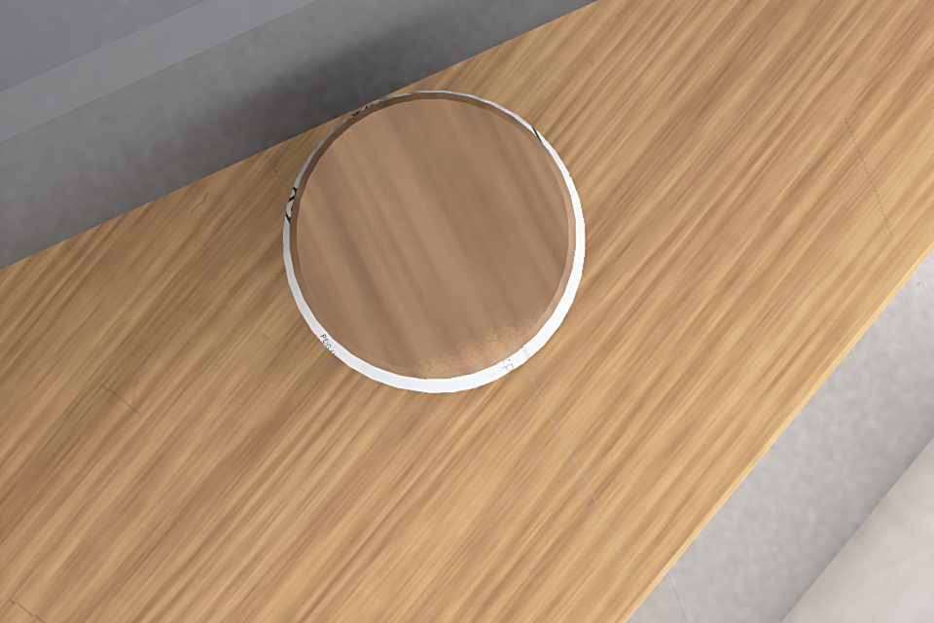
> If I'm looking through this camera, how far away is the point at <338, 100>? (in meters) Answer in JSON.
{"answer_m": 0.594}
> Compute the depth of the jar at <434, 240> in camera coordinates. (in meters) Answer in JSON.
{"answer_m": 0.513}
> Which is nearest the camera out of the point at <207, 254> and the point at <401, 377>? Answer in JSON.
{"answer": "point at <401, 377>"}
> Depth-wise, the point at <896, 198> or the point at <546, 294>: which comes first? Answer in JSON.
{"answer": "point at <546, 294>"}
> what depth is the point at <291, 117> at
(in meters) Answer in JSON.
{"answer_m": 0.587}
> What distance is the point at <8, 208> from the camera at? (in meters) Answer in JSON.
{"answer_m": 0.532}
